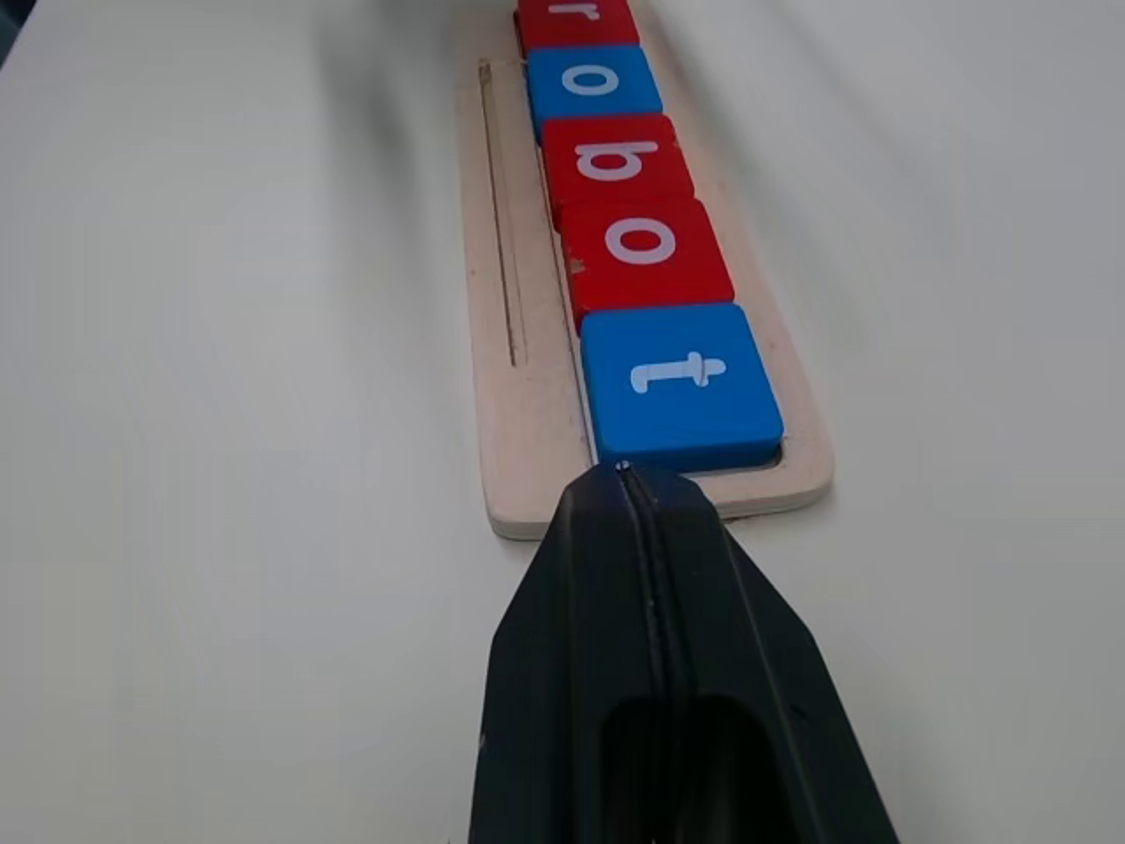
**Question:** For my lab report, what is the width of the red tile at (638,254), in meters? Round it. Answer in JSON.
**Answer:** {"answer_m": 0.03}

